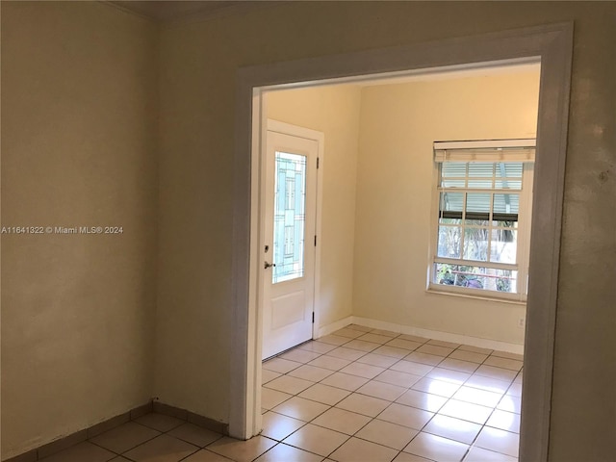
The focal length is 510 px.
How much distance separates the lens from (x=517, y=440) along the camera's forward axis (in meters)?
3.08

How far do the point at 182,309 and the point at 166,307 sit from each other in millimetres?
137

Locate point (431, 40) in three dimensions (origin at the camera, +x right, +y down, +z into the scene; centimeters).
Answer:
(59, -91, 242)

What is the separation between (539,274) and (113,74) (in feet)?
8.44

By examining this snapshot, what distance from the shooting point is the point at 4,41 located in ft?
8.14

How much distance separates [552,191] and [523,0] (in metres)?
0.84

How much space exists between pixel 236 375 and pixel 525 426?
162 centimetres

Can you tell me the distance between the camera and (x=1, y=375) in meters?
2.57

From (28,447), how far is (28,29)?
2.19 m

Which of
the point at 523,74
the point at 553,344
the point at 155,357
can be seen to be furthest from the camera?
the point at 523,74

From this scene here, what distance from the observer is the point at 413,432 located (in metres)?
3.16

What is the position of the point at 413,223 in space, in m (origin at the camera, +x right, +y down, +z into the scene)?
(1.10, -0.08, 5.26)

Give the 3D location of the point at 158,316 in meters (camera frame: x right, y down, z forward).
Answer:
(-1.00, 0.57, 3.39)

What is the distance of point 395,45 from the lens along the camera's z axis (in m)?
2.51

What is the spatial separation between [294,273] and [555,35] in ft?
10.2

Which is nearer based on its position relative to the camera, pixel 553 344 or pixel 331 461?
pixel 553 344

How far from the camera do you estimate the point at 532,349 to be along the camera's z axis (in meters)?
2.27

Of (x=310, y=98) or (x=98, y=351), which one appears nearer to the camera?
(x=98, y=351)

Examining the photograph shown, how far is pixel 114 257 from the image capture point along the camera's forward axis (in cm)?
310

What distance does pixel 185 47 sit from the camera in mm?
3176

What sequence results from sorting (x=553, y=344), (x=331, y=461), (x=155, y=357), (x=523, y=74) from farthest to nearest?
(x=523, y=74) → (x=155, y=357) → (x=331, y=461) → (x=553, y=344)

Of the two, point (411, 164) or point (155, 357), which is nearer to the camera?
point (155, 357)

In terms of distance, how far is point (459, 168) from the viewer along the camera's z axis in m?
5.14
